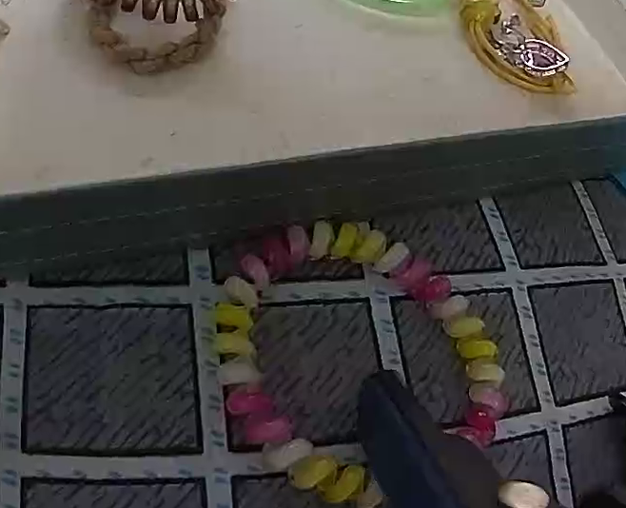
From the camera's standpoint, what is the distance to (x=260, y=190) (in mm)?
118

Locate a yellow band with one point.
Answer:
(520, 37)

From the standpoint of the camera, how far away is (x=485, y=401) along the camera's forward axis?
0.13 meters

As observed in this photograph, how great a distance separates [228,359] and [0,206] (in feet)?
0.19

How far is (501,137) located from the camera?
135 millimetres

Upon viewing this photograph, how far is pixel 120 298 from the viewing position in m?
0.13

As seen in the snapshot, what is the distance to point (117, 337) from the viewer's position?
0.401 ft

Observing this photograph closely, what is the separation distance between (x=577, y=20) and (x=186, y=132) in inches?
8.02

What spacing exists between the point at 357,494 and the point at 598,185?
13.8cm

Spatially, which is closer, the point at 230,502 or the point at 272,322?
the point at 230,502

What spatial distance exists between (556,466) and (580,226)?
0.08 meters

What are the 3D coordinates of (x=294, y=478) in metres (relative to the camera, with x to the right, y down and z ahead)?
(-0.002, 0.046, 0.115)

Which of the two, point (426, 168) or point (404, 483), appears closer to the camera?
point (404, 483)

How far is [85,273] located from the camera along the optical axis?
127mm

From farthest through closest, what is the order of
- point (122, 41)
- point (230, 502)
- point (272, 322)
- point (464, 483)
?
point (122, 41) → point (272, 322) → point (230, 502) → point (464, 483)

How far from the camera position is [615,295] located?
0.551ft

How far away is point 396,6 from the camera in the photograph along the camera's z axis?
8.00 inches

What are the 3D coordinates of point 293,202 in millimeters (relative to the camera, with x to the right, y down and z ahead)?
(-4, -11, 128)
